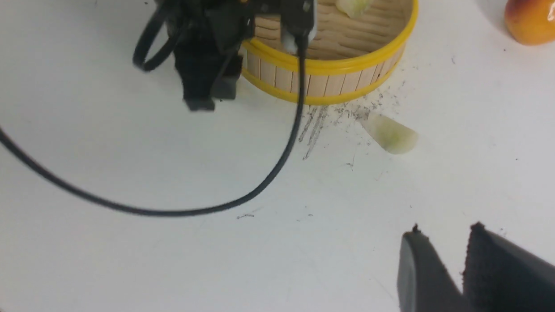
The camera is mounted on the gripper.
Looking at this photo, what's the depth of the spot at pixel (248, 127)? I need it in centimetres.
=> about 44.8 cm
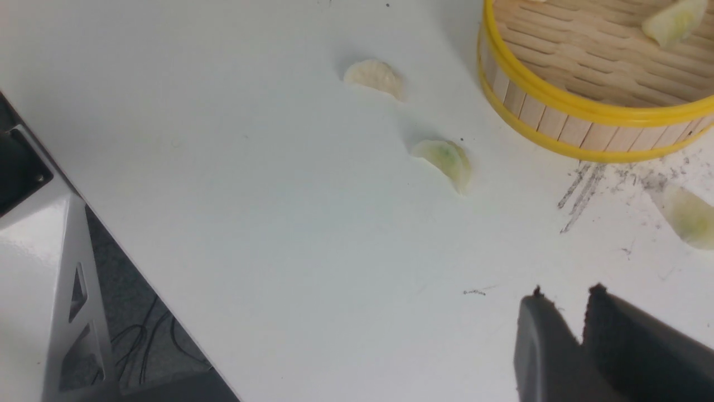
Looking at this photo, what's the depth of the spot at pixel (616, 229)? I need it in centimetres.
=> about 40.7 cm
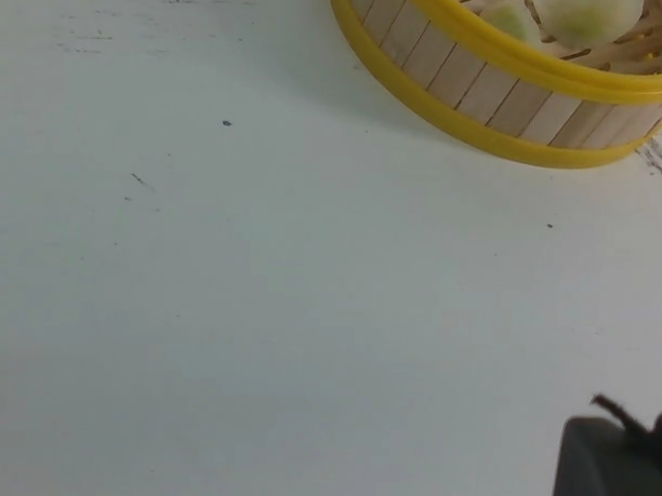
Looking at this photo, what's the depth of the spot at pixel (511, 303)? I need it in centimetres.
=> about 47.6 cm
